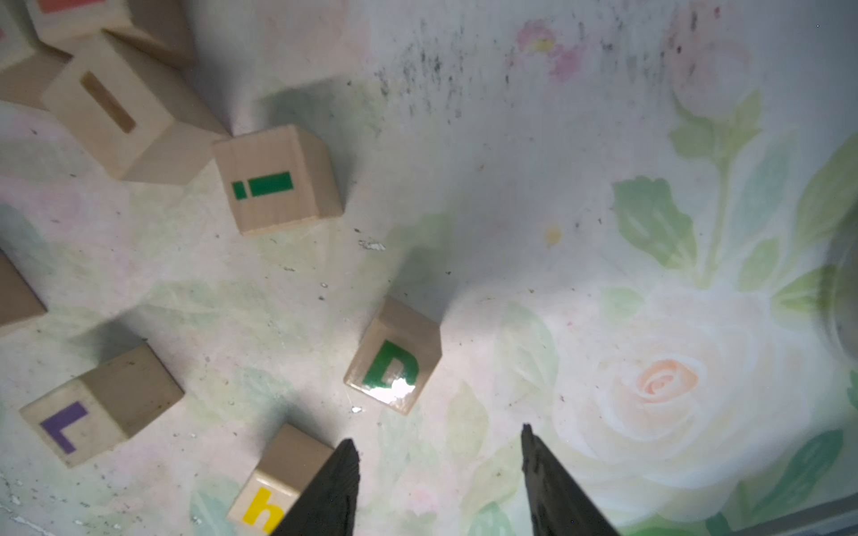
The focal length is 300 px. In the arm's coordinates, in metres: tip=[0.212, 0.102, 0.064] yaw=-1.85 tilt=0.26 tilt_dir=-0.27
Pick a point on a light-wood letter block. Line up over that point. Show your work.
Light-wood letter block: at (397, 356)
Going straight down, the gripper lands at: (434, 360)
Gap right in the picture ≈ -0.014 m
Gap up in the picture ≈ 0.017 m
Picture right, in the arm's axes = (cos(yaw), sin(yaw)) = (cos(-1.85), sin(-1.85)) = (-0.276, -0.961)
Picture up, in the arm's axes = (-sin(yaw), cos(yaw)) = (0.961, -0.276)
Move = gap right × picture right + gap up × picture up = -0.014 × (-0.276, -0.961) + 0.017 × (0.961, -0.276) = (0.020, 0.009) m
Goal = tip + move = (0.212, 0.102) + (0.020, 0.009) = (0.232, 0.111) m
Distance to move = √(0.020² + 0.009²) = 0.022 m
Lined up before moving (within 0.02 m)? 0.022 ≥ 0.02, so no
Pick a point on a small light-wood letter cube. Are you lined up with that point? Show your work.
Small light-wood letter cube: at (123, 101)
Going straight down, the gripper lands at: (434, 360)
Gap right in the picture ≈ -0.099 m
Gap up in the picture ≈ 0.099 m
Picture right, in the arm's axes = (cos(yaw), sin(yaw)) = (cos(-1.85), sin(-1.85)) = (-0.276, -0.961)
Picture up, in the arm's axes = (-sin(yaw), cos(yaw)) = (0.961, -0.276)
Move = gap right × picture right + gap up × picture up = -0.099 × (-0.276, -0.961) + 0.099 × (0.961, -0.276) = (0.122, 0.068) m
Goal = tip + move = (0.212, 0.102) + (0.122, 0.068) = (0.334, 0.170) m
Distance to move = √(0.122² + 0.068²) = 0.140 m
Lined up (within 0.02 m)? 0.140 ≥ 0.02, so no
